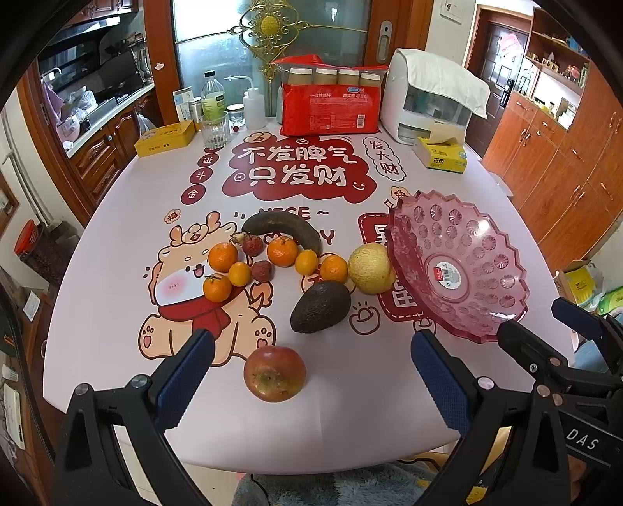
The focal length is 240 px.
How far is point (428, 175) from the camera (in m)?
0.529
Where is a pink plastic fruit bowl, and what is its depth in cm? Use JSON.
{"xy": [459, 267], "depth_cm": 37.0}
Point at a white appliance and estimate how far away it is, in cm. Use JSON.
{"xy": [431, 97], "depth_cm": 47.0}
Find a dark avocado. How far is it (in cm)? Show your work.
Location: (323, 306)
Edges: (290, 320), (349, 293)
Size in pixels = √((349 − 290)² + (320 − 293)²) = 65 px
Physical size ≈ 8.0 cm
Distance = focal length × physical size / size in pixels = 240 × 8.0 / 65 = 29.5 cm
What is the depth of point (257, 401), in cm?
25.0
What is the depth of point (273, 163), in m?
0.511
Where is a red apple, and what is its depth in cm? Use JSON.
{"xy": [275, 371], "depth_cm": 22.5}
